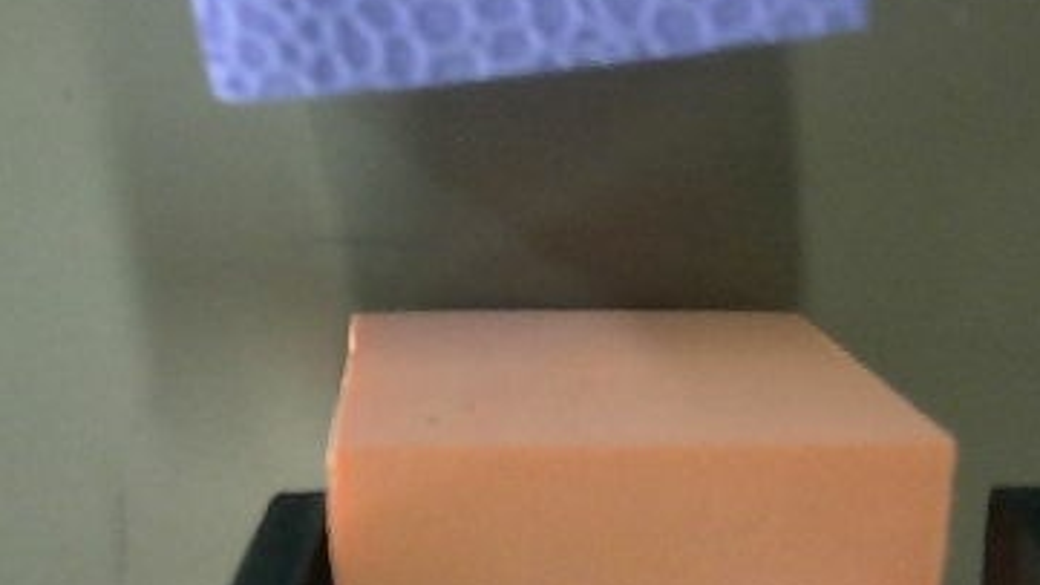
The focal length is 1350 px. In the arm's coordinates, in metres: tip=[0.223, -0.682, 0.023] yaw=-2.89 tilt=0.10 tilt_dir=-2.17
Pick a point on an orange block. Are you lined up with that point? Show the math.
Orange block: at (638, 543)
Where the gripper would land: (664, 555)
Offset right in the image ~ -0.005 m
Offset up in the image ~ 0.012 m
Image right, in the arm's axes = (cos(yaw), sin(yaw)) = (cos(-2.89), sin(-2.89)) = (-0.969, -0.249)
Image up, in the arm's axes = (-sin(yaw), cos(yaw)) = (0.249, -0.969)
Move = offset right * image right + offset up * image up = -0.005 * (-0.969, -0.249) + 0.012 * (0.249, -0.969) = (0.008, -0.010) m
Target = tip + move = (0.223, -0.682) + (0.008, -0.010) = (0.231, -0.692) m
Distance to move = sqrt(0.008**2 + (-0.010)**2) = 0.013 m
Lined up (within 0.02 m)? 0.013 < 0.02, so yes
